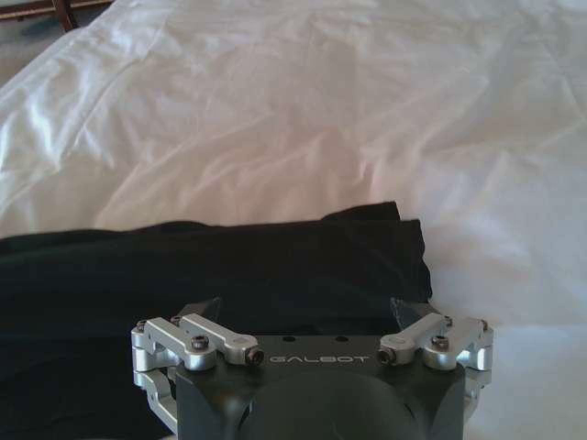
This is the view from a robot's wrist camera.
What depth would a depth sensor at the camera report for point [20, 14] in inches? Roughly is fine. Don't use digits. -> One hundred eight inches
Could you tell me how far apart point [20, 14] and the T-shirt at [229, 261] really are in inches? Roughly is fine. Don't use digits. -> One hundred forty-one inches
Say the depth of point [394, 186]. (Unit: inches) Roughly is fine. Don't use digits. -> Fourteen inches
